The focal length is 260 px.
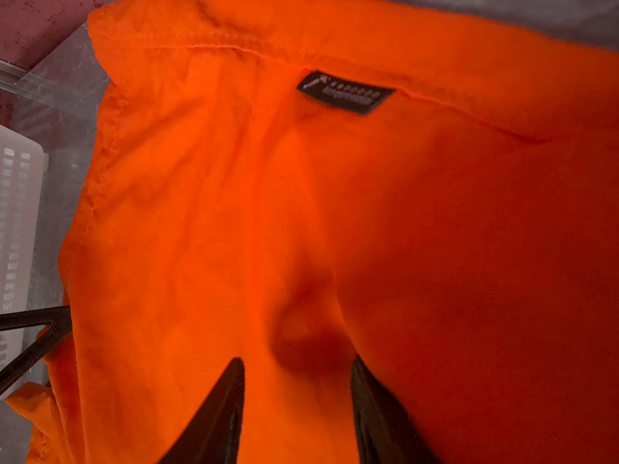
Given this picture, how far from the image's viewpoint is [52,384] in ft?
0.648

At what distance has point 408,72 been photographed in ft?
0.310

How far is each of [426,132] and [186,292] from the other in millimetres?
132

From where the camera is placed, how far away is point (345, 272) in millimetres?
99

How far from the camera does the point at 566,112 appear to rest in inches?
3.06

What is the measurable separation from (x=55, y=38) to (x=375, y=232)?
20.00 inches

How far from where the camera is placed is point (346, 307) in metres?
0.097

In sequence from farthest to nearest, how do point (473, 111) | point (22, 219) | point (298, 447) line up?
point (22, 219) > point (298, 447) > point (473, 111)

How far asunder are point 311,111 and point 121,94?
17.3cm

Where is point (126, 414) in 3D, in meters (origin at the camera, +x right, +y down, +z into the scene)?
(-0.111, 0.103, 0.153)

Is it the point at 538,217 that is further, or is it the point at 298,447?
the point at 298,447

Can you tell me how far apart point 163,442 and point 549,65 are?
22.3cm

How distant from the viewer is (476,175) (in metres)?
0.085

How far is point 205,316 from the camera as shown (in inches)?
5.12

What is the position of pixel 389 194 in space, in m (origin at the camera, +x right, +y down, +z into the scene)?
(0.029, -0.013, 0.096)

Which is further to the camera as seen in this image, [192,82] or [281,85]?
[192,82]

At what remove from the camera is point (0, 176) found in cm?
25.8

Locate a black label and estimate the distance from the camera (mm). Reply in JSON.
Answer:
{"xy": [345, 92], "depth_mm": 105}
